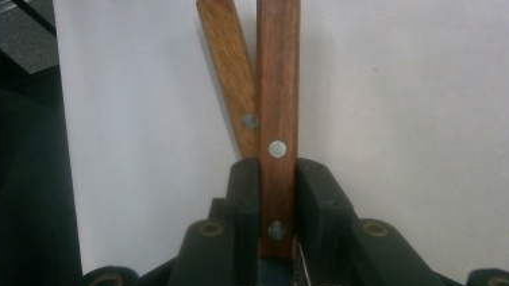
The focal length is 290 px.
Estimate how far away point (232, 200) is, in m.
0.07
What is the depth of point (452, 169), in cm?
11.0
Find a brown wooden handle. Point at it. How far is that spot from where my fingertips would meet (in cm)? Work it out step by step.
Where the fingertips would meet: pixel (273, 179), depth ≈ 11.2 cm
Brown wooden handle: pixel (273, 211), depth ≈ 8.3 cm
Ahead = object depth - fingertip depth = 8.3 - 11.2 = -2.9 cm
Right of the fingertips ≈ -0.2 cm
Down from the fingertips ≈ 0.7 cm
Straight-line distance = sqrt(ahead^2 + right^2 + down^2) = sqrt((-2.9)^2 + (-0.2)^2 + 0.7^2) = 3.0 cm
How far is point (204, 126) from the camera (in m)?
0.13
